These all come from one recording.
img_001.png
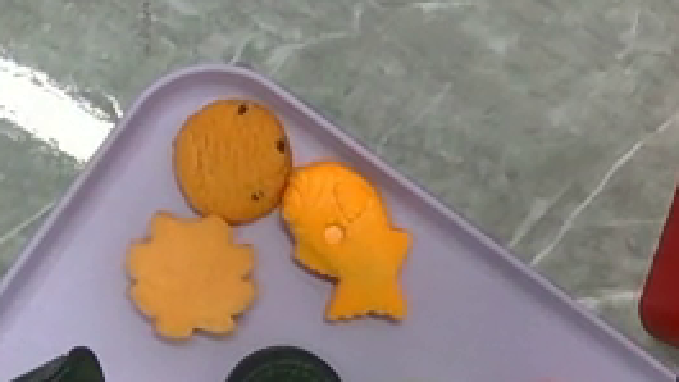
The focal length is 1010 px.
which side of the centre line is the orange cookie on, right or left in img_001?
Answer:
Left
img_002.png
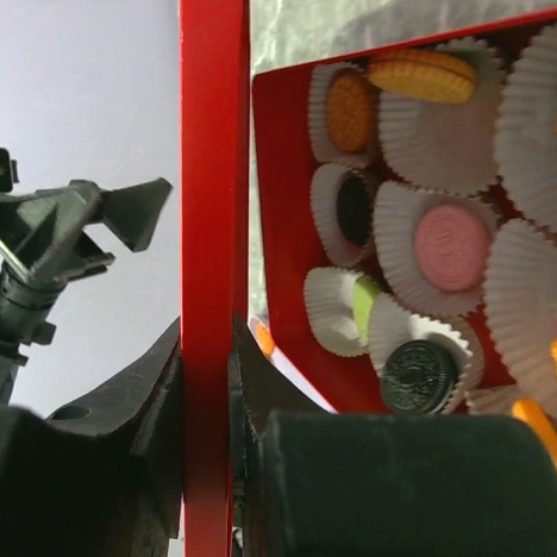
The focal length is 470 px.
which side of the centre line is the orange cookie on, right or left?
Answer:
Right
